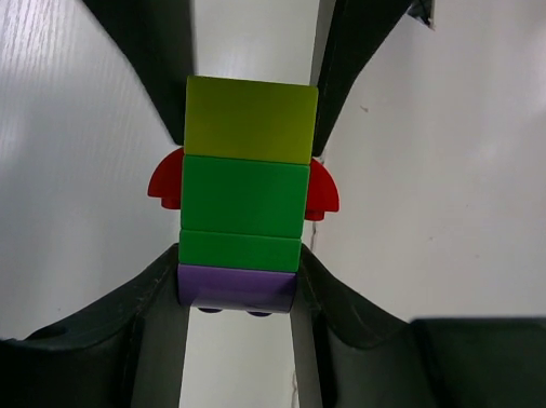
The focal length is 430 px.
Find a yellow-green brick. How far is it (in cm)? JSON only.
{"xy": [237, 119], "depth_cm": 10.4}
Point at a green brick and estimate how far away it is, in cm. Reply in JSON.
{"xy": [231, 195], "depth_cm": 10.8}
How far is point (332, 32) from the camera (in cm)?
9.0
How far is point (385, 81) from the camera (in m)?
0.43
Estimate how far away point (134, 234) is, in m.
0.31
